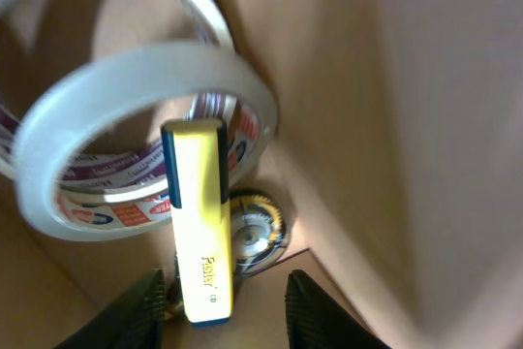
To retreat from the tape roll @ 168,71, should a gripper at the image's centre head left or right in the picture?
right
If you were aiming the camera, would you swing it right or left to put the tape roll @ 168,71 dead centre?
left
